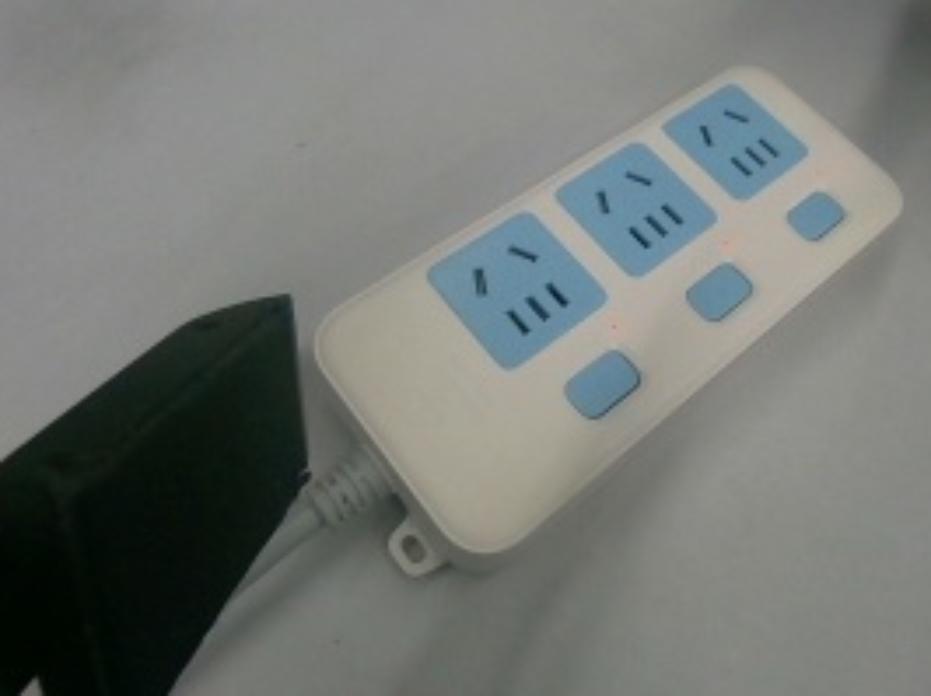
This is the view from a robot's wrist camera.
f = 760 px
Width across the power strip at [530, 348], please. Answer in millimeters. Reply in plain English.
The power strip at [530, 348] is roughly 68 millimeters across.
distance from camera to the power strip at [530, 348] in millimeters? Reply in plain English.
Measured from the camera, the power strip at [530, 348] is 184 millimeters away.
Compute the depth of the blue switch at [607, 382] in camera coordinates. Answer in millimeters. Reply in plain English.
In camera coordinates, the blue switch at [607, 382] has a depth of 183 millimeters.
